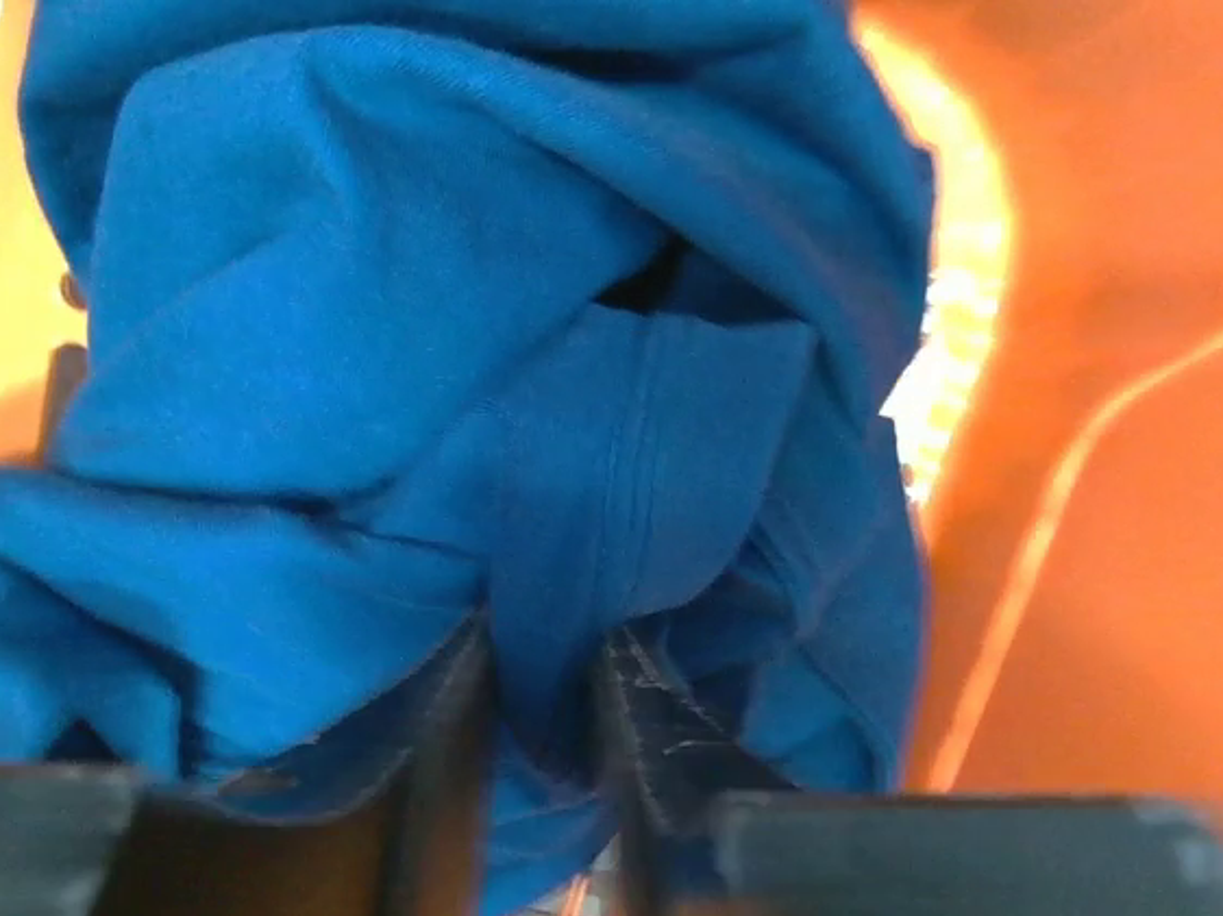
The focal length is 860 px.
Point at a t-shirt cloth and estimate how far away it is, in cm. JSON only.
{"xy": [434, 327], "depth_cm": 12.1}
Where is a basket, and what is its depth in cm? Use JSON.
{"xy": [1106, 327], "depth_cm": 17.1}
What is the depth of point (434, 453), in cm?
12.5
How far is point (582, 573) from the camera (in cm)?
12.4
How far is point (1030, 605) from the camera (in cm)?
17.6
